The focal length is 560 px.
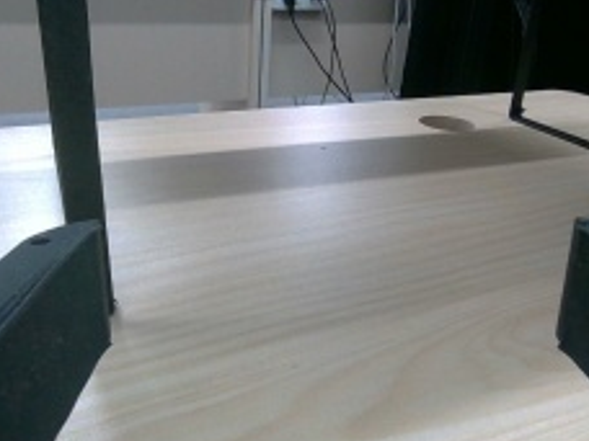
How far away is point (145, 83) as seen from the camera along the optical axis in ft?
4.504

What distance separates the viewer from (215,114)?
47.2cm

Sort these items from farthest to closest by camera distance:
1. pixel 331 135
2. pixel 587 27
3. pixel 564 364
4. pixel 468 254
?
pixel 587 27 > pixel 331 135 > pixel 468 254 > pixel 564 364

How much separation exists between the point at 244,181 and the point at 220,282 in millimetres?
117

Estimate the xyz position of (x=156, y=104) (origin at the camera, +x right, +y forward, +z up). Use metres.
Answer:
(-0.348, 1.406, 0.294)

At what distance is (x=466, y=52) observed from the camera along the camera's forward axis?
123.2 cm

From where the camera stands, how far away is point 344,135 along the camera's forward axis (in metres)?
0.448

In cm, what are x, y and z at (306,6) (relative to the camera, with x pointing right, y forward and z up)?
(3.0, 143.5, 55.4)

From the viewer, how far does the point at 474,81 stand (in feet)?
4.125

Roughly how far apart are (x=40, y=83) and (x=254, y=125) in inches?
40.22

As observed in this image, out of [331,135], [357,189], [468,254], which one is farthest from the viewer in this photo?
[331,135]

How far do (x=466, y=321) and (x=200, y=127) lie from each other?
28.3 centimetres

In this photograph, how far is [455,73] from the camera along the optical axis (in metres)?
1.277

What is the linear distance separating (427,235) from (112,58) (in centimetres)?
120.5

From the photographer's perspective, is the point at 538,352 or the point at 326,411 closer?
the point at 326,411

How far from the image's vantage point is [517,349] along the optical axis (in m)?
0.211

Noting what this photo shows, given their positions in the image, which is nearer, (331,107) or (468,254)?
(468,254)

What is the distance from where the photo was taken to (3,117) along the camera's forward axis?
1283 millimetres

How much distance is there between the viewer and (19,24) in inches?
47.52

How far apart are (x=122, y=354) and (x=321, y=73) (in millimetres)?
1432

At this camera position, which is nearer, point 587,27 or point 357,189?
point 357,189

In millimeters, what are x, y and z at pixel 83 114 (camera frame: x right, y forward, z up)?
(-69, 183, 35)

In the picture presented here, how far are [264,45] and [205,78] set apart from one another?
175 mm
